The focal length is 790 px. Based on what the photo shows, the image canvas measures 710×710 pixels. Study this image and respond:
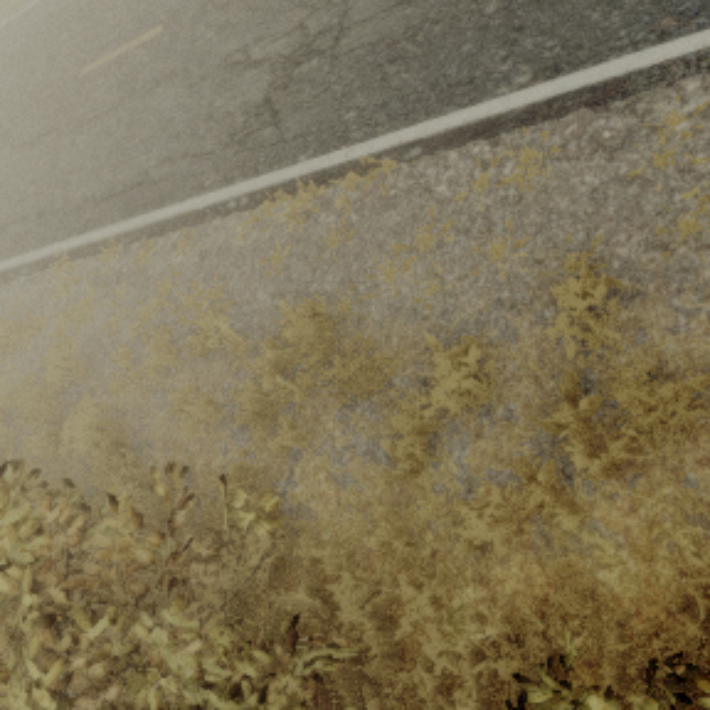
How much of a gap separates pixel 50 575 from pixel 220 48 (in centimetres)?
742

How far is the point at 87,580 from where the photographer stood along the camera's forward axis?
5656mm

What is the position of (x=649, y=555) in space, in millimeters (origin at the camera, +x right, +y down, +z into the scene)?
(1928, 1249, 5804)

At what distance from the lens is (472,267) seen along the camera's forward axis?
7.18 metres

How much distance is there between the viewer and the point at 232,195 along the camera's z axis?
9.44 meters

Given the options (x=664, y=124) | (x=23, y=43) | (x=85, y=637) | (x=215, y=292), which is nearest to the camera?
(x=85, y=637)

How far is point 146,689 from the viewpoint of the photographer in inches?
207

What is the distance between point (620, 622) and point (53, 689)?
3.73 metres

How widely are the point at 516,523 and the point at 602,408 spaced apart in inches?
41.3

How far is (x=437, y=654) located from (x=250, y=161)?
223 inches

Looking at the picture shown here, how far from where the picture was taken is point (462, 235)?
7.35 m

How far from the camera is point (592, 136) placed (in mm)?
6783

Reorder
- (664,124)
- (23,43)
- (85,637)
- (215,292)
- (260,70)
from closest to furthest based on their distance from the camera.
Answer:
(85,637) < (664,124) < (215,292) < (260,70) < (23,43)

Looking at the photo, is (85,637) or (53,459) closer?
(85,637)

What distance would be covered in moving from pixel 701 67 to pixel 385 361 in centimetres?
354

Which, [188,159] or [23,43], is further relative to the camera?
[23,43]

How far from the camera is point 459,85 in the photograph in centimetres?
767

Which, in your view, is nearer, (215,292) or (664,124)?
(664,124)

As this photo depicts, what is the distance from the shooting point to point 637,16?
665 centimetres

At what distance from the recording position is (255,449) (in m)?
8.14

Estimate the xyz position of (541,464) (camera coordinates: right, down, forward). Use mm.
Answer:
(1364, 744, 6320)

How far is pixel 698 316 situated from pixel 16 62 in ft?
48.8

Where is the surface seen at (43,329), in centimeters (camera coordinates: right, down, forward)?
(-461, -43, 1146)
